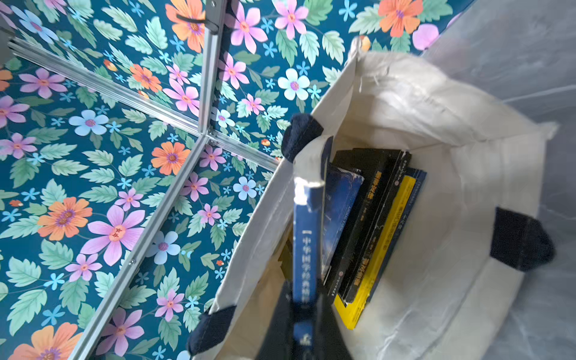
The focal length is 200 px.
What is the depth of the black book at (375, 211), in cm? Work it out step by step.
Physical size ≈ 20.3 cm
Edges: (342, 298), (399, 150)
Size in pixels = √((399 - 342)² + (298 - 150)²) = 159 px
Distance from the camera = focal length · physical size / size in pixels = 200 · 20.3 / 159 = 25.5 cm
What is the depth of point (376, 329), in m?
0.235
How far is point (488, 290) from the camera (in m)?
0.155
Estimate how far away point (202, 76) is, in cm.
52.4
